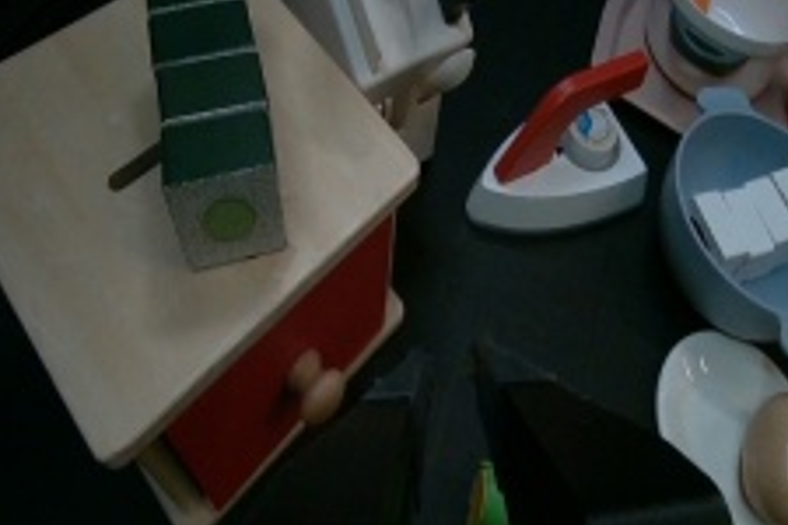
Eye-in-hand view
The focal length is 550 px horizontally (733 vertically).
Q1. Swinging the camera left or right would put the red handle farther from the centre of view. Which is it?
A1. left

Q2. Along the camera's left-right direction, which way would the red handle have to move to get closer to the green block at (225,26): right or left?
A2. left

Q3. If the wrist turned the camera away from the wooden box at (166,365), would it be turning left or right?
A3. right

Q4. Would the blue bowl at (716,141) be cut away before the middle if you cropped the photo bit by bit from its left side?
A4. no

